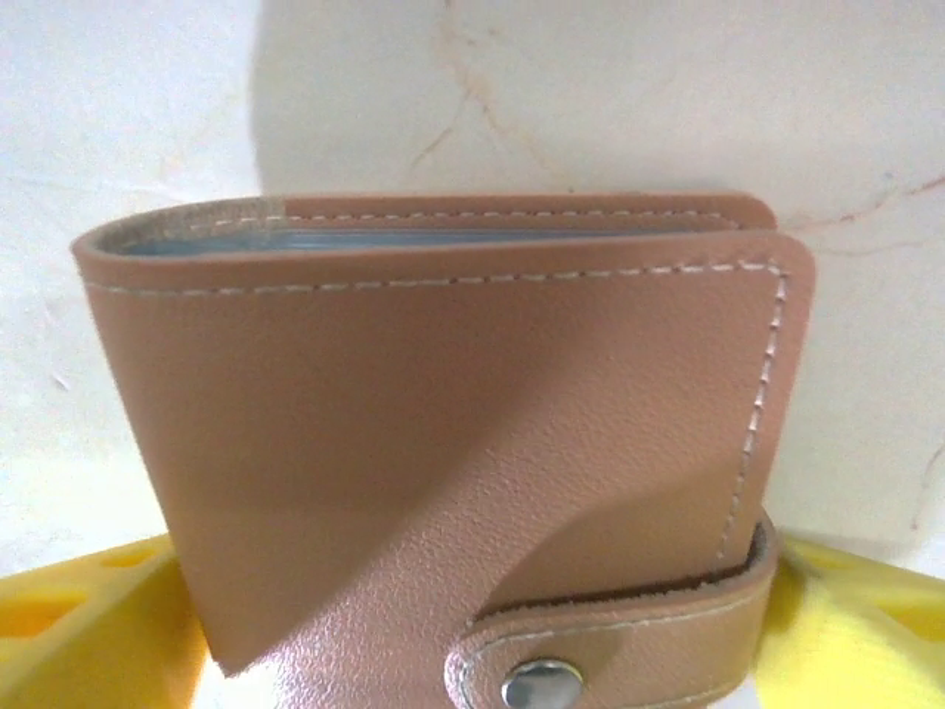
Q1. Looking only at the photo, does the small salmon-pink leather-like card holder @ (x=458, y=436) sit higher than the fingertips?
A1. Yes.

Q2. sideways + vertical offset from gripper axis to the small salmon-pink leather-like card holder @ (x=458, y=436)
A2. Left by 2 mm / up by 39 mm.

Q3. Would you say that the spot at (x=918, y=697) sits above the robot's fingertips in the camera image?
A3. No.

